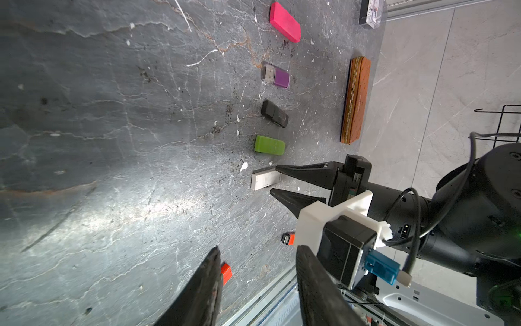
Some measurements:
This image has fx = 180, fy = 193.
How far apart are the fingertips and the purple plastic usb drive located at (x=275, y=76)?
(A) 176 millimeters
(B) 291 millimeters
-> (A) 176 millimeters
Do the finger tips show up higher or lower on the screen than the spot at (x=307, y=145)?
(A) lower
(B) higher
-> (A) lower
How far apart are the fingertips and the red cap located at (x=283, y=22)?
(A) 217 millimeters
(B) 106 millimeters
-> (A) 217 millimeters
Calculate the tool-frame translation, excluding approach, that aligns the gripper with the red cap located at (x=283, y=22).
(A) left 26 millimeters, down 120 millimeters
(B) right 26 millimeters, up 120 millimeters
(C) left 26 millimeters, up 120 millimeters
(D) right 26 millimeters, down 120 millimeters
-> (B) right 26 millimeters, up 120 millimeters
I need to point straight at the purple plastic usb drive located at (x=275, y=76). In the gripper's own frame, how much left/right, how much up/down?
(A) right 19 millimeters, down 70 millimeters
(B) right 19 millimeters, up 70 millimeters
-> (B) right 19 millimeters, up 70 millimeters
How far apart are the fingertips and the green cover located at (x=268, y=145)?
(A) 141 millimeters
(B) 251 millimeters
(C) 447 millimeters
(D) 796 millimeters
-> (A) 141 millimeters
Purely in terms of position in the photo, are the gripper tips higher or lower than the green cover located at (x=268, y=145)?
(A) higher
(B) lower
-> (B) lower
